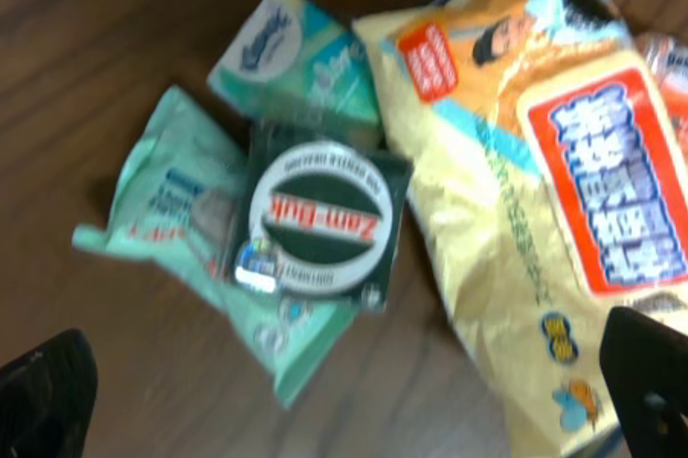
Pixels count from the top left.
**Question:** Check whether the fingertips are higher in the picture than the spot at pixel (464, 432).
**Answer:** Yes.

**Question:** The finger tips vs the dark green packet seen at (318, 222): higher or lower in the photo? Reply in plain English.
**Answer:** In the photo, the finger tips appear lower than the dark green packet seen at (318, 222).

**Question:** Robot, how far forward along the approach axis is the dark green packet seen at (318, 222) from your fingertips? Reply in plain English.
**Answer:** The approach-axis offset between the TCP and the dark green packet seen at (318, 222) is 9.2 cm.

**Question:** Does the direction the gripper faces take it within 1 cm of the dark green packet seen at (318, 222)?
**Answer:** No

